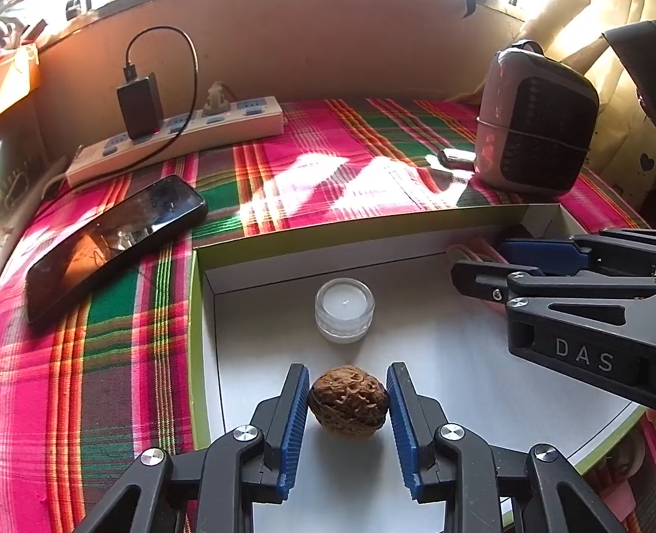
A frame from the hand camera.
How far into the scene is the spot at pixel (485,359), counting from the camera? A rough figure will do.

I'd say 14 cm.

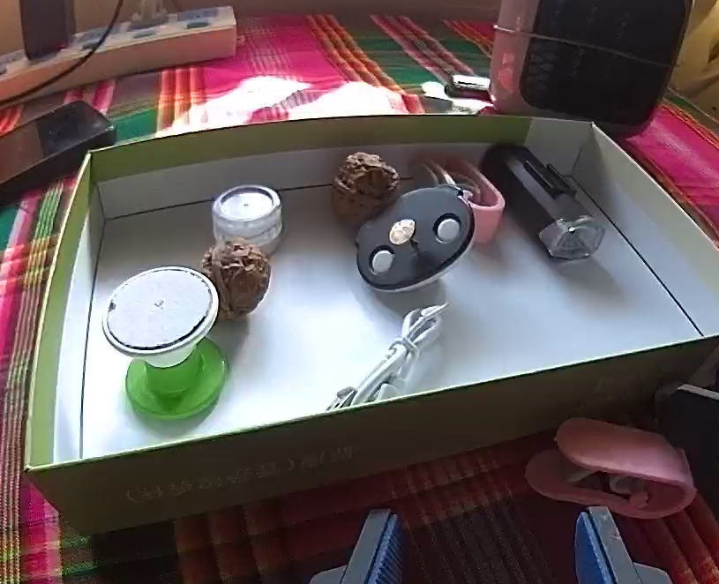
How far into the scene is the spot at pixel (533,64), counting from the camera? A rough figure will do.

I'd say 29 cm.

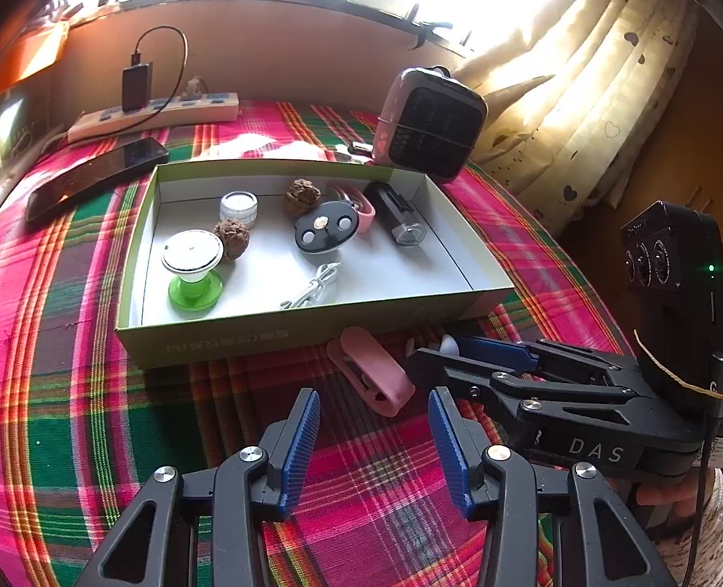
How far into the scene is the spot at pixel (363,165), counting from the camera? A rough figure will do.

I'd say 25 cm.

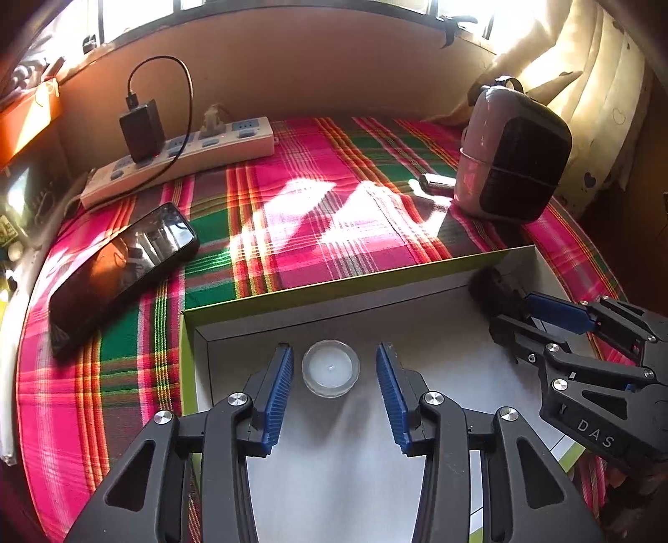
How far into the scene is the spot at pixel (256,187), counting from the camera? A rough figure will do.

I'd say 22 cm.

